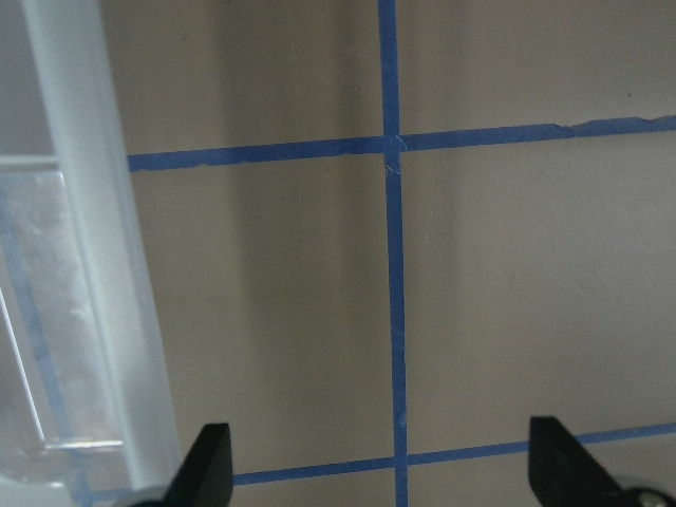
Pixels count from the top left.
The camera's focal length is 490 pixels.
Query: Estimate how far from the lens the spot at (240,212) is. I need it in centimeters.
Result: about 30.6 cm
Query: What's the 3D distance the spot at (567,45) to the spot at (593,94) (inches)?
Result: about 1.3 in
